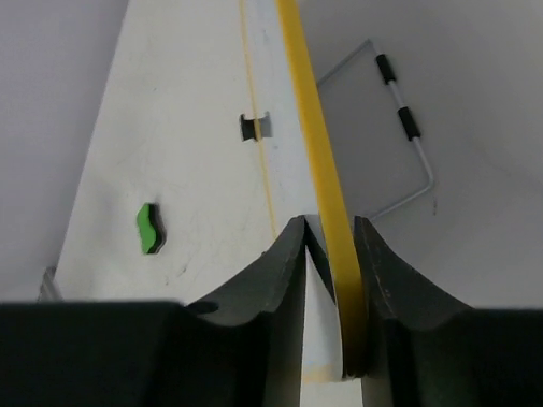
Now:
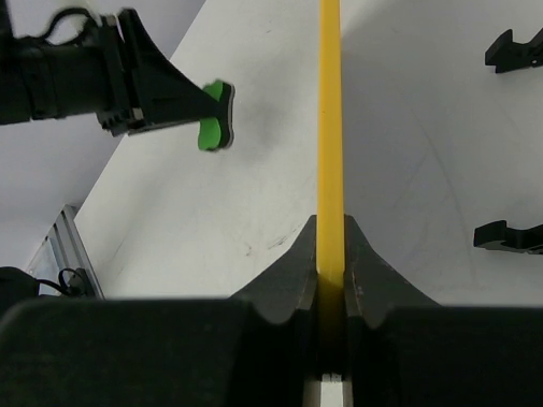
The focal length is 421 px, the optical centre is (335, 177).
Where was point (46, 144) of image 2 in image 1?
[11, 222]
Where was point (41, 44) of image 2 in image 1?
moved
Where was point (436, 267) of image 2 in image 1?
hidden
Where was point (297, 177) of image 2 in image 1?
[187, 216]
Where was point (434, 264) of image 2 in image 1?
hidden
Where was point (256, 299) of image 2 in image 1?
on the gripper
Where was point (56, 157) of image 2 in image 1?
[23, 230]
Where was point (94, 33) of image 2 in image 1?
moved
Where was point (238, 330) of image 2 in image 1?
on the gripper
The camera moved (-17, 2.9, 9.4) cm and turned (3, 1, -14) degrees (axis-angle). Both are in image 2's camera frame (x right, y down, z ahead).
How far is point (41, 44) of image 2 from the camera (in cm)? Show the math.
In image 1: it moved, so can't triangulate
Estimated depth ≈ 31.9 cm
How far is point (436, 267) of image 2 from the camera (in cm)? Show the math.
In image 1: hidden, so can't triangulate
Estimated depth ≈ 31.4 cm
